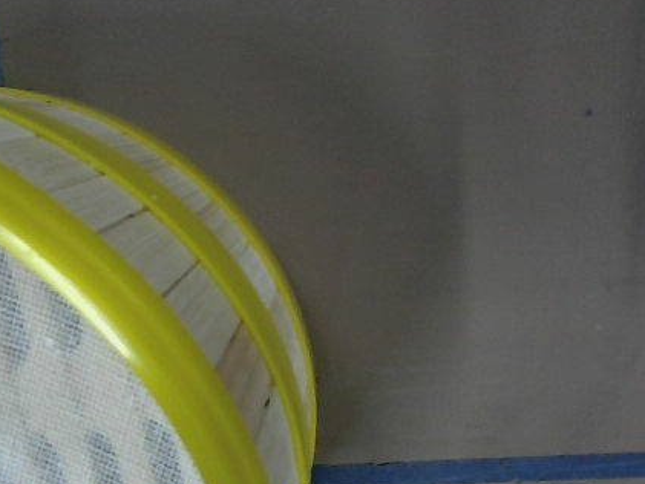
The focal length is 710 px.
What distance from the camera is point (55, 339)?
0.158m

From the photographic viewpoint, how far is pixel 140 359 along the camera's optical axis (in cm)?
12.1

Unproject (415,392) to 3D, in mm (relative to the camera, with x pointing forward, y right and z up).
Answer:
(255, 33, -54)

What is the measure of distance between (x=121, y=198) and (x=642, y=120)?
0.172 m

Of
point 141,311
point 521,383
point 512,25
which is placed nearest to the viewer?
point 141,311

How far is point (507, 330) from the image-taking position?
25.0 centimetres

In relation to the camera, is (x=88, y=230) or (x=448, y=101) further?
(x=448, y=101)

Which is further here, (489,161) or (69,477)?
(489,161)

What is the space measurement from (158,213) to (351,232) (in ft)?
0.318

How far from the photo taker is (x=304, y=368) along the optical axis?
22.7 centimetres

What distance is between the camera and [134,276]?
12.6cm

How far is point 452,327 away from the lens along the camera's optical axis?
0.820ft

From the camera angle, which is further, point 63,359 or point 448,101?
point 448,101

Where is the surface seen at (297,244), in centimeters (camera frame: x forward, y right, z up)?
(24.6, -0.8, -0.1)

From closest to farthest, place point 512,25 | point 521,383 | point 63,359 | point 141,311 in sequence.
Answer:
point 141,311 < point 63,359 < point 512,25 < point 521,383

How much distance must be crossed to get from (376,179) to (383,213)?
0.039ft

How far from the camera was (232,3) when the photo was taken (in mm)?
232

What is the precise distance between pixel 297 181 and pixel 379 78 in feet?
0.141

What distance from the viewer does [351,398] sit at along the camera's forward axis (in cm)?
25.6

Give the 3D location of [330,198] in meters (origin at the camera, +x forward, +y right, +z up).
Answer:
(0.242, 0.003, 0.015)

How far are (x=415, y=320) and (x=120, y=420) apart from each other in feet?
0.395

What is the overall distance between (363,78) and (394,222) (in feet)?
0.160

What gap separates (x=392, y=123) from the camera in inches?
9.35
